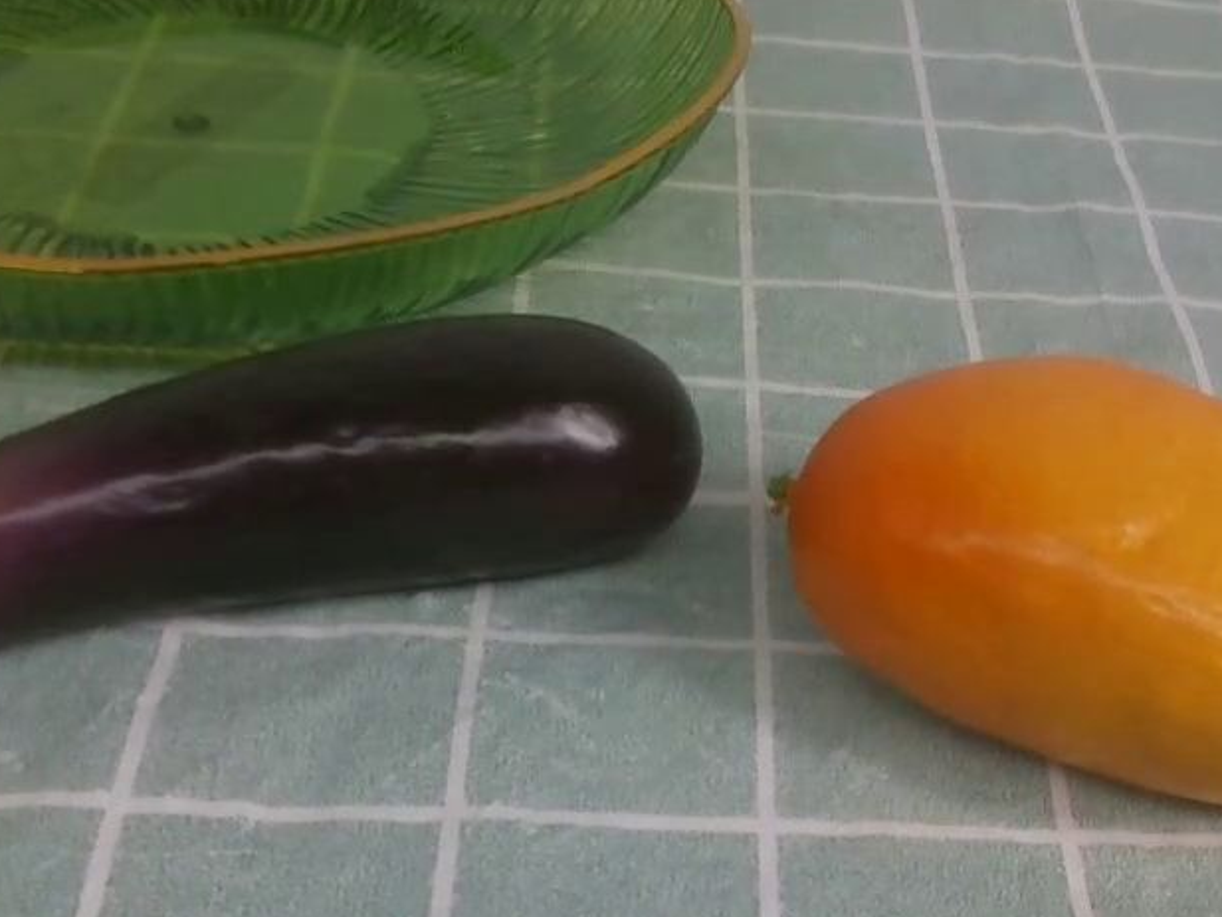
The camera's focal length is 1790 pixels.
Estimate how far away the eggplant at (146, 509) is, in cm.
28.8
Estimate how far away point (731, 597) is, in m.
0.319
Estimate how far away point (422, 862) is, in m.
0.268
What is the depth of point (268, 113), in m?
0.424
